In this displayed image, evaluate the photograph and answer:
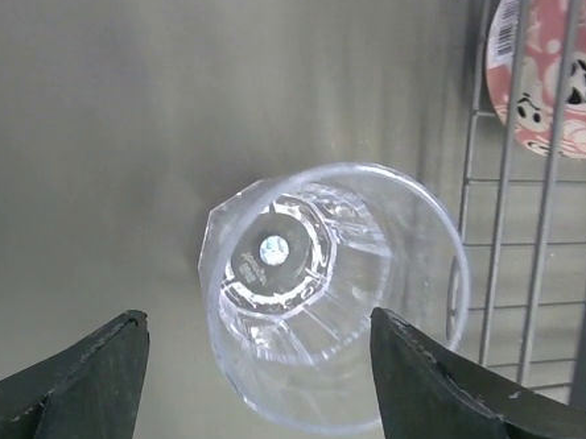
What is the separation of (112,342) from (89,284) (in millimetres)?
113

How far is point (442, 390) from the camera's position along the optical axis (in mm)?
89

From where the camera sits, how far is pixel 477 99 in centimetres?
24.8

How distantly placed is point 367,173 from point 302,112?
0.293 feet

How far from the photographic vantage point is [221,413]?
24.1cm

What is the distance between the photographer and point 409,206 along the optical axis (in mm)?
174

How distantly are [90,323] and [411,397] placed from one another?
159 millimetres

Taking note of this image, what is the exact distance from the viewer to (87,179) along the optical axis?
8.32 inches

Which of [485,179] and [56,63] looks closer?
[56,63]

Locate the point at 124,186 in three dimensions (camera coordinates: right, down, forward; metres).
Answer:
(-0.072, -0.014, 0.216)

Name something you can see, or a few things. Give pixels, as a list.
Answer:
- clear cup (333, 294)

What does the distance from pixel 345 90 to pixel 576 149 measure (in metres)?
0.098

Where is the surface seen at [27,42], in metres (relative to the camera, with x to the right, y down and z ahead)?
(-0.105, -0.070, 0.199)

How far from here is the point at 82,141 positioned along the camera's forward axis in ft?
0.686

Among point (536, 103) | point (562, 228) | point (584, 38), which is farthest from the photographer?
point (562, 228)

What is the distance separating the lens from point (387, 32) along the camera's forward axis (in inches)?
9.66

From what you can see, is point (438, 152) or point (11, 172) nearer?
point (11, 172)

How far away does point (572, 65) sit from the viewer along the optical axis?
19.5cm
